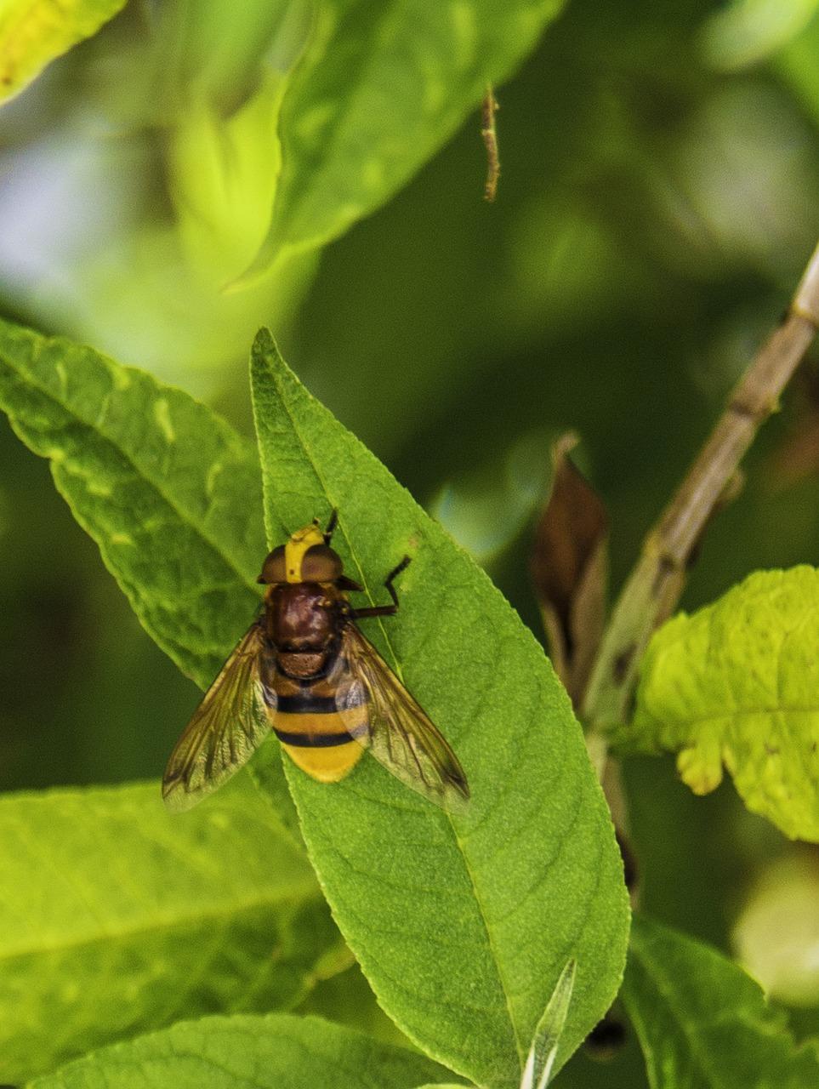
(1) Work out how far the dangling dry stick is from the camera's viewpoint. (in m)
Solution: 0.147
(2) Guess how far the hoverfly is from the lens. (in m)
Solution: 0.160
(3) Now find how far the hoverfly @ [310, 689] is from the dangling dry stick @ [490, 143]. (in m)
Solution: 0.044
